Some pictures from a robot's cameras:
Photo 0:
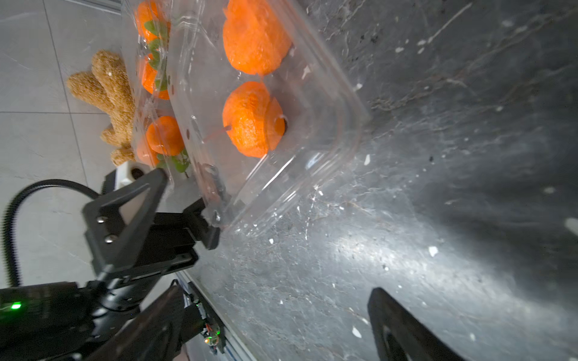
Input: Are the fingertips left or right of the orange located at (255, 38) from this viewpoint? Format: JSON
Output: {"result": "right"}
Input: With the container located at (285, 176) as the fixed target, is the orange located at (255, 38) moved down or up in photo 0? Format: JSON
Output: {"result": "down"}
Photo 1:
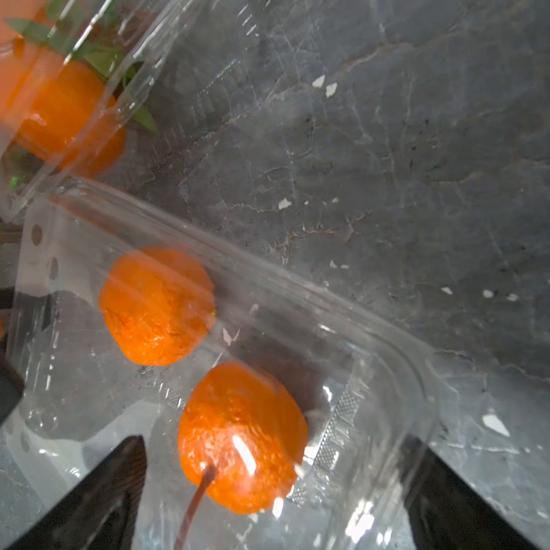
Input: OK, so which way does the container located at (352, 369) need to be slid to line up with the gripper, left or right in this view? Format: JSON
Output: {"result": "left"}
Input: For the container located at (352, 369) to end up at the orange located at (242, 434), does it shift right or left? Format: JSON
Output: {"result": "left"}
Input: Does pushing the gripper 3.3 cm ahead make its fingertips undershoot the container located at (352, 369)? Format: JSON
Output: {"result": true}
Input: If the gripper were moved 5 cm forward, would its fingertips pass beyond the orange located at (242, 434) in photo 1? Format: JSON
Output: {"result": true}
